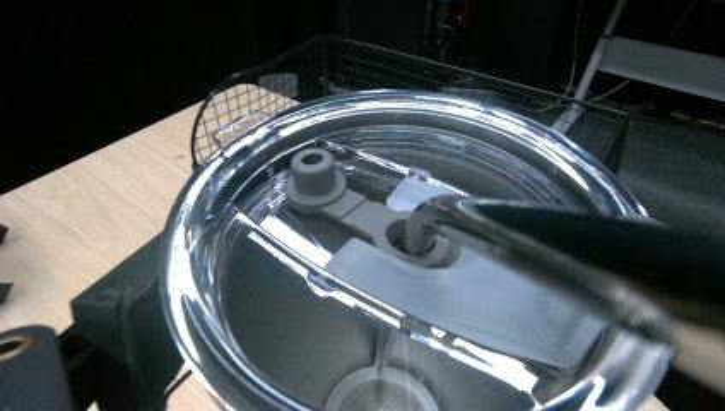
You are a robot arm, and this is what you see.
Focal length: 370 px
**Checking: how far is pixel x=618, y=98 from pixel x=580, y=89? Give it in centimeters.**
33.6 cm

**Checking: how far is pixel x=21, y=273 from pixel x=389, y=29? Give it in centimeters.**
161.3 cm

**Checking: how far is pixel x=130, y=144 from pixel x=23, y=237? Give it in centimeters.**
18.0 cm

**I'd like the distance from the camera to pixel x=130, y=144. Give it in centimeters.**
53.8 cm

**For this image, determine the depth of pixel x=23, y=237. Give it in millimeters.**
418 mm

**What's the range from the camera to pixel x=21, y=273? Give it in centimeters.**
38.3 cm

